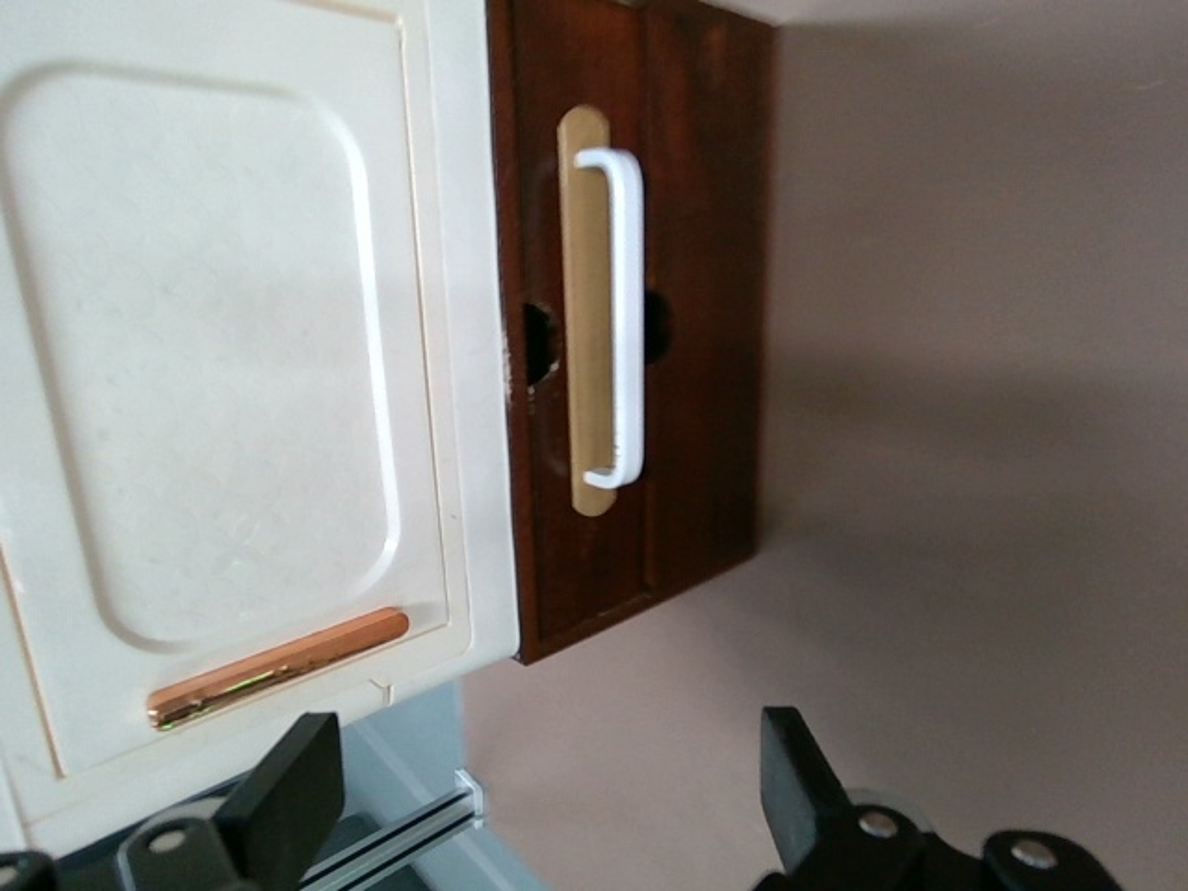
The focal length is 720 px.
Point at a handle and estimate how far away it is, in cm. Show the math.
Pixel: (626, 316)
Endpoints: (609, 147), (617, 486)
Size in the image = √((617 - 609)² + (486 - 147)²) = 339 px
Real size ≈ 16.6 cm
Depth = focal length × real size / size in the image = 720 × 16.6 / 339 = 35.3 cm
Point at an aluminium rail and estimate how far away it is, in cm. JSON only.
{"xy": [400, 825], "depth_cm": 93.6}
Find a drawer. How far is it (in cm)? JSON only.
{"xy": [697, 277], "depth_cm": 41.3}
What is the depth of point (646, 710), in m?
0.66
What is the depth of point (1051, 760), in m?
0.39
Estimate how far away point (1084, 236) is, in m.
0.33
